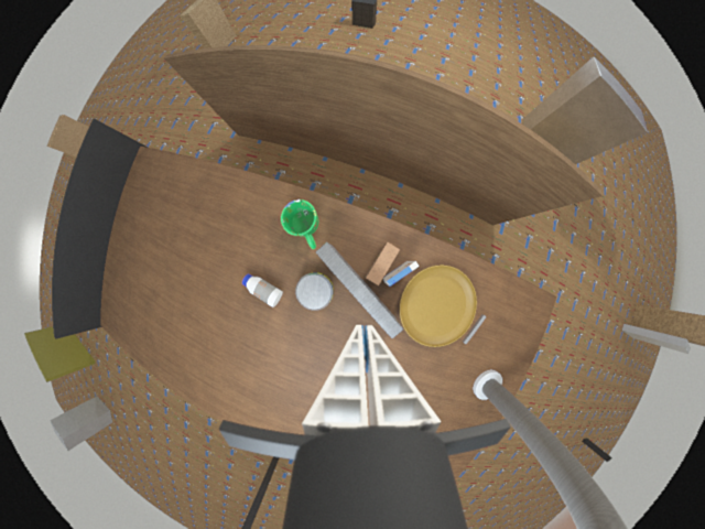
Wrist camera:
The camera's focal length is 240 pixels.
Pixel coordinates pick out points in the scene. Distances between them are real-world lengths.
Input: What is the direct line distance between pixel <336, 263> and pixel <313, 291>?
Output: 11 cm
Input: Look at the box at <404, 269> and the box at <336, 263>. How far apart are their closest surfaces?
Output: 4 cm
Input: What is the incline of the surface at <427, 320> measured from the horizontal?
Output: 0°
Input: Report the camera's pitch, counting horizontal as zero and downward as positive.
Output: 89°
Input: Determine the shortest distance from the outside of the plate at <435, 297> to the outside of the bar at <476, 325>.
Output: 2 cm
